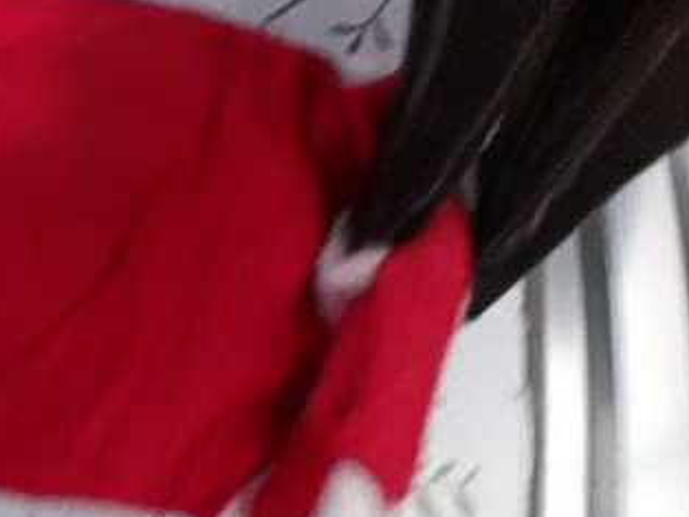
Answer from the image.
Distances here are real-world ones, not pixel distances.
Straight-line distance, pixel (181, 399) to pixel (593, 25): seven centimetres.
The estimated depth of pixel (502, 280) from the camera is ten centimetres.
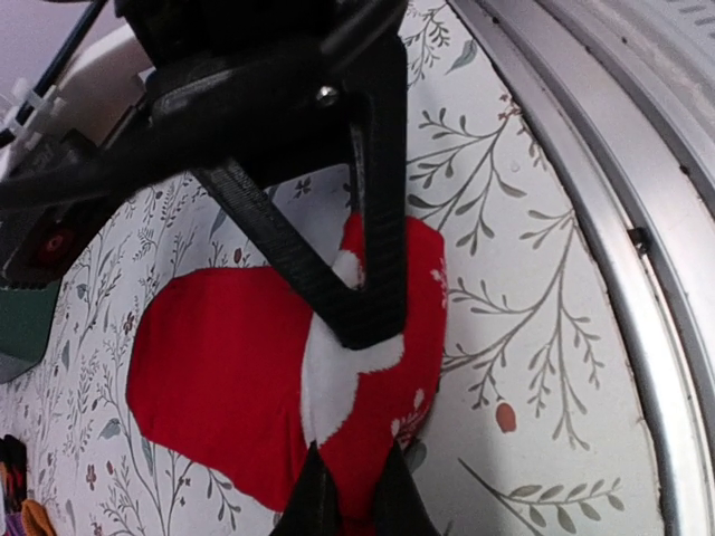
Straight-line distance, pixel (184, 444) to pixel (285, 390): six centimetres.
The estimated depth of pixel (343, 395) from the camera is eight centimetres.
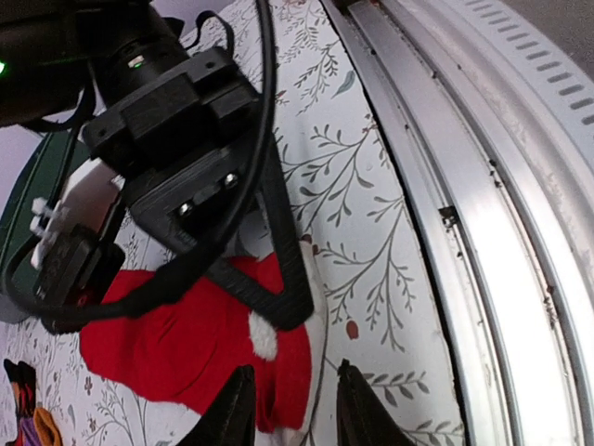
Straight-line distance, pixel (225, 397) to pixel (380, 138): fifteen centimetres.
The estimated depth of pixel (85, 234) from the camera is twelve centimetres.
